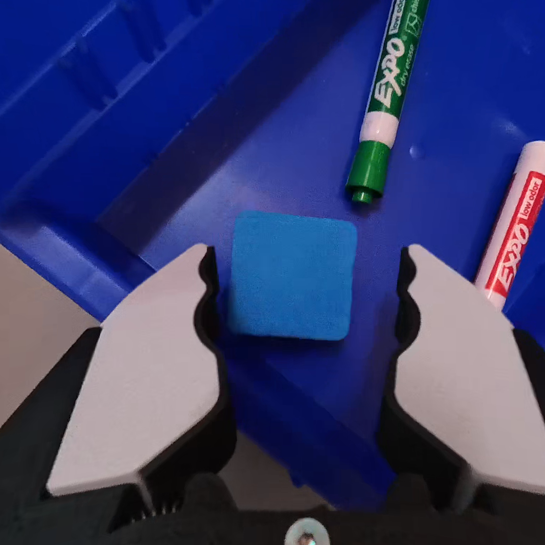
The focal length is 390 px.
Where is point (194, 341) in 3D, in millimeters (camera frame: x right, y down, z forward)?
(-16, 15, 88)

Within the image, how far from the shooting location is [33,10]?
9.6 cm

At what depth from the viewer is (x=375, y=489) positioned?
0.14 m

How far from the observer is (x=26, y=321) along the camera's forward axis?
0.18m

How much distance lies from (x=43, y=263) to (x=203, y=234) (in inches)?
2.69

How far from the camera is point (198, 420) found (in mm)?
71

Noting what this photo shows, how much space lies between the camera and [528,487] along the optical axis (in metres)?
0.06

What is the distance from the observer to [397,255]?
194 millimetres

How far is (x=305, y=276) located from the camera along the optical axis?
140mm

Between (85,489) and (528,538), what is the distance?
6.4 cm

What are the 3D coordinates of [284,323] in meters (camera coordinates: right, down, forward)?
(0.005, 0.018, 0.140)

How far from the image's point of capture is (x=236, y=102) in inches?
7.40

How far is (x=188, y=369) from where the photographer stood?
82mm

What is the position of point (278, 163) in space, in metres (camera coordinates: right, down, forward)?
(0.004, -0.053, 0.189)
